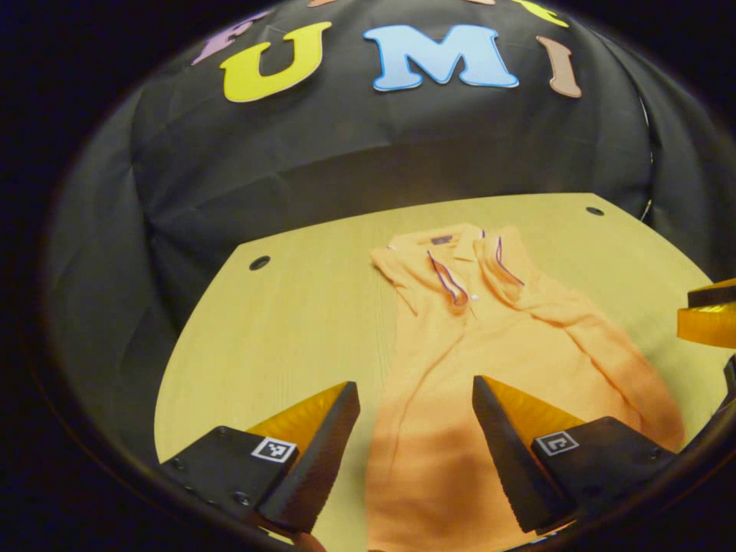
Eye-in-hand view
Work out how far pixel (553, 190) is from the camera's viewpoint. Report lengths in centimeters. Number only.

56.3

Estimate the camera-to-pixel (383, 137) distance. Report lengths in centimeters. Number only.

53.5

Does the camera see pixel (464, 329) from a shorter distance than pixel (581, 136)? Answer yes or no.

yes

